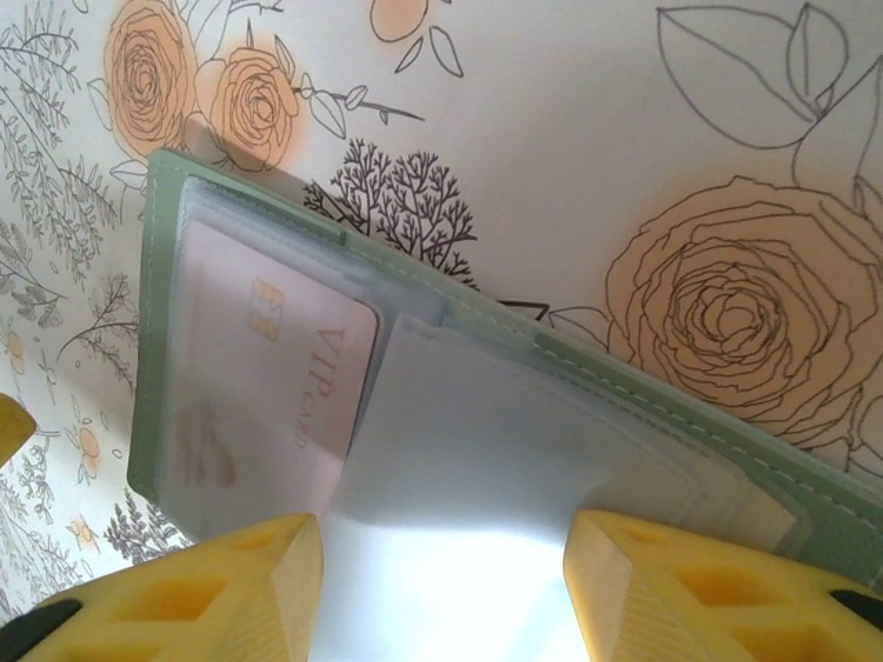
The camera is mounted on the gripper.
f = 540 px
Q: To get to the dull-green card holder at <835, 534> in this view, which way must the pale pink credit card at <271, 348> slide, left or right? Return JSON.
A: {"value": "right"}
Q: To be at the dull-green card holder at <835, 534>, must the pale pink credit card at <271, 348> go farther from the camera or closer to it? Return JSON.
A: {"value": "closer"}
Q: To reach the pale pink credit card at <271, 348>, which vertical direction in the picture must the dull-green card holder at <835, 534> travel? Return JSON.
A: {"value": "up"}
